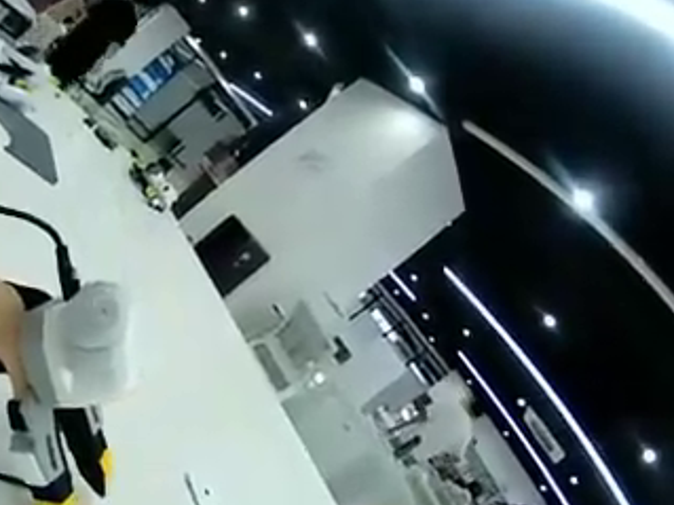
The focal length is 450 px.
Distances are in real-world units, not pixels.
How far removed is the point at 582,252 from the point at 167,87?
426.9cm

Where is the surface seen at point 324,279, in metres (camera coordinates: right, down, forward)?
(-0.096, 0.208, 3.378)

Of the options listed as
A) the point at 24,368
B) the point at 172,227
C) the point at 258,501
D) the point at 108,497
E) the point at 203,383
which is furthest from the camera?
the point at 172,227

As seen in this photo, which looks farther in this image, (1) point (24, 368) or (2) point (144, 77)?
(2) point (144, 77)

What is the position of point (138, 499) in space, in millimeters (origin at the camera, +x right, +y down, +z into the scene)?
(-190, 252, 366)

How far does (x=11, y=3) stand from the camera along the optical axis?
115.2 centimetres

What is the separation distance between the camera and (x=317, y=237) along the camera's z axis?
10.469 feet

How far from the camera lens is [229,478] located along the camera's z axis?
22.64 inches

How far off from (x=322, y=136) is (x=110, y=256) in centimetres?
296.0

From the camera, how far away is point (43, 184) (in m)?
0.693

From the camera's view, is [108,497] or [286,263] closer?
[108,497]

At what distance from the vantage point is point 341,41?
12.371 ft

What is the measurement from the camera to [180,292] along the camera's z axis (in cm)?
101.3

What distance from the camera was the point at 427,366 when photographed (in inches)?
197.13

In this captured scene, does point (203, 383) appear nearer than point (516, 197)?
Yes

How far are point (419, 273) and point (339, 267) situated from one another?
91.15 inches

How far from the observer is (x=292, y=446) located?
37.59 inches

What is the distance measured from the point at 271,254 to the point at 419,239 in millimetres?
1323

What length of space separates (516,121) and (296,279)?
6.631 feet

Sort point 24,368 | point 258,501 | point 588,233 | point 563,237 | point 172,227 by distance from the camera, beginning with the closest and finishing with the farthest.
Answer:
point 24,368
point 258,501
point 172,227
point 588,233
point 563,237

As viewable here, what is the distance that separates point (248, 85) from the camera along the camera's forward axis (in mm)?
5091

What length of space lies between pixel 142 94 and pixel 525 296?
4508 millimetres

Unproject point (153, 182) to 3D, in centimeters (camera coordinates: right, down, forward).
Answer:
(-63.1, -25.7, 145.4)
